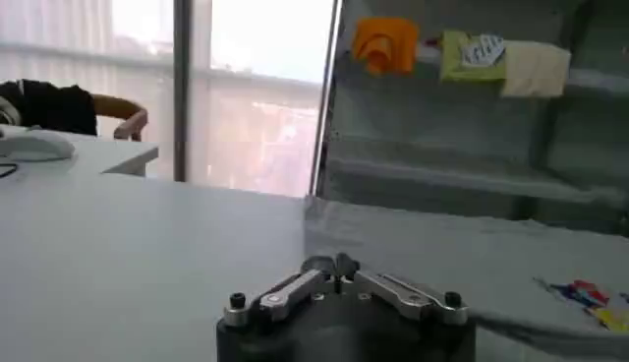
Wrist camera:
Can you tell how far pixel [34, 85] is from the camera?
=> 4.3 feet
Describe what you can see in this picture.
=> A black and silver gripper points across a pale table towards grey shelves with cloths draped on them, with a bright window and a chair on the left.
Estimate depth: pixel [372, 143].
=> 4.3 feet
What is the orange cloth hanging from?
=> A grey shelf
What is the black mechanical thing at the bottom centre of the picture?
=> A robot gripper
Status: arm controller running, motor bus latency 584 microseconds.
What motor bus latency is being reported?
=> The reported motor bus latency is 584 microseconds.
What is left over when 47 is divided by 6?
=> 5
